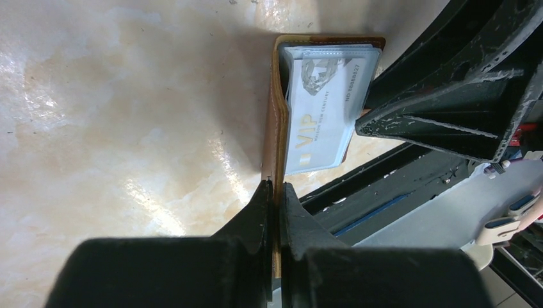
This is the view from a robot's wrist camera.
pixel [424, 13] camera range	18 cm.
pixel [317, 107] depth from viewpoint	18 cm.
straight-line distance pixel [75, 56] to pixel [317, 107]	13 cm.
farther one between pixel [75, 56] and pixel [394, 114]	Pixel [394, 114].
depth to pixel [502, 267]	385 cm.
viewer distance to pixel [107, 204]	17 cm.
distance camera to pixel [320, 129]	19 cm.
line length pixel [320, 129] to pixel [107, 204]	15 cm.
